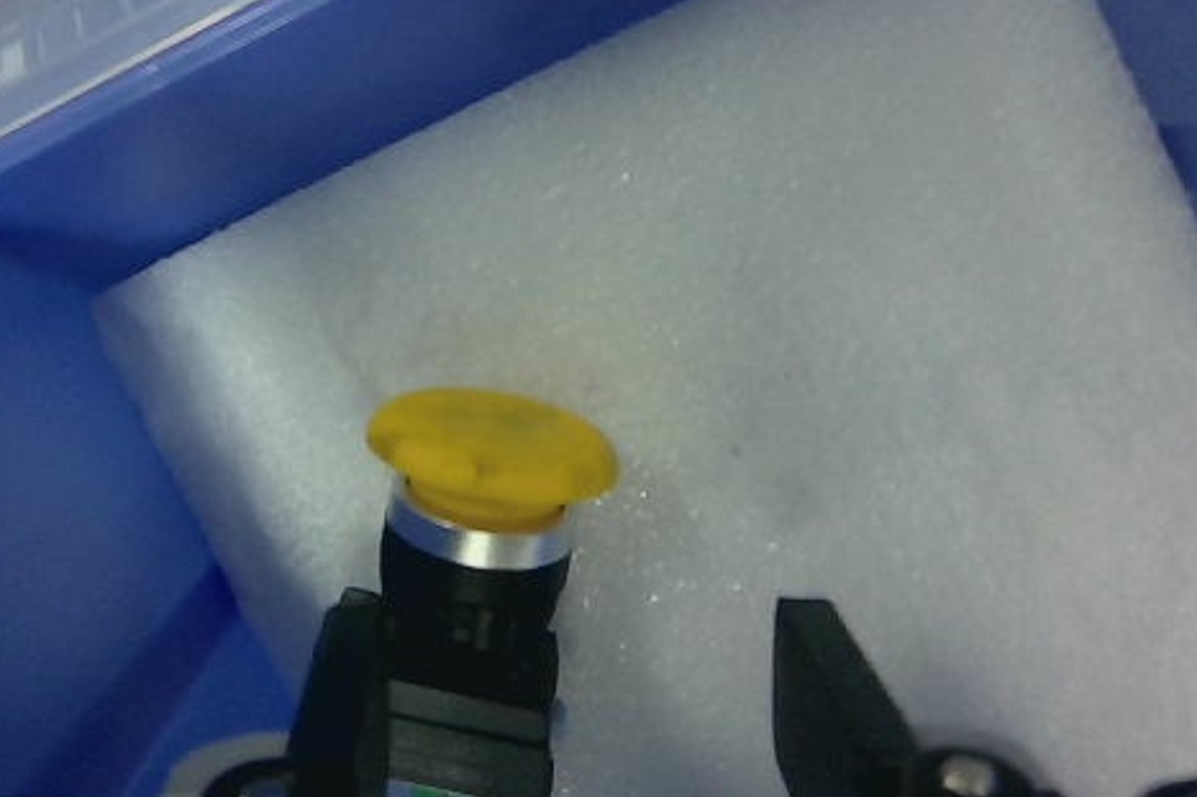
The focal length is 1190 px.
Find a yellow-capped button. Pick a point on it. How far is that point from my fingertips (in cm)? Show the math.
Where the fingertips would meet: pixel (575, 668), depth: about 16.0 cm
Yellow-capped button: pixel (495, 462), depth: about 17.5 cm
Forward = object depth - fingertip depth = 17.5 - 16.0 = 1.5 cm
Right of the fingertips: about -1.1 cm
Down from the fingertips: about -2.5 cm
Straight-line distance = sqrt(forward^2 + right^2 + down^2) = sqrt(1.5^2 + (-1.1)^2 + (-2.5)^2) = 3.1 cm
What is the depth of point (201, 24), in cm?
16.1
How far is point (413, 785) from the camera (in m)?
0.175
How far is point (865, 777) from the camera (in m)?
0.116
